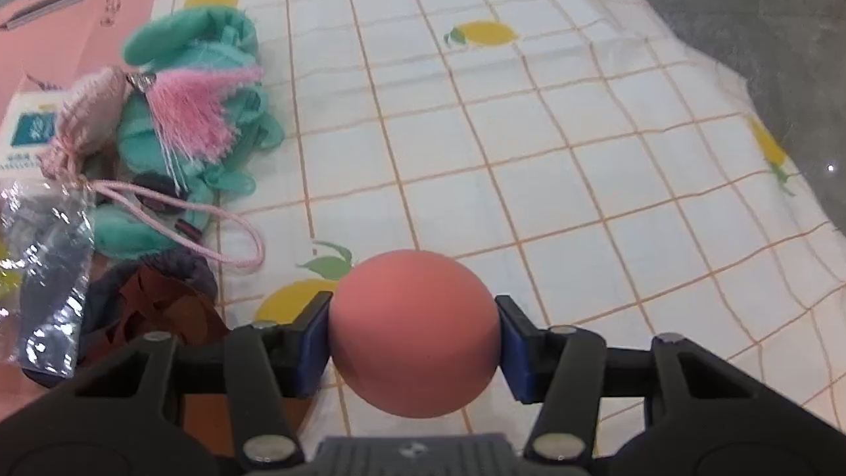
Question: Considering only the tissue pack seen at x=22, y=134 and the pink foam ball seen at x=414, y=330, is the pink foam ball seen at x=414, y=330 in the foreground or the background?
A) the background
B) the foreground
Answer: B) the foreground

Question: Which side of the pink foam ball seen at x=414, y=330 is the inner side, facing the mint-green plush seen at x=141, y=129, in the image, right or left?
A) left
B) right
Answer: A) left

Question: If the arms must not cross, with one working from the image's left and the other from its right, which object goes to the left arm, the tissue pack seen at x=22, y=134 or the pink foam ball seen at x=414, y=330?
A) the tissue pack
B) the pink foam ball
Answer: A) the tissue pack

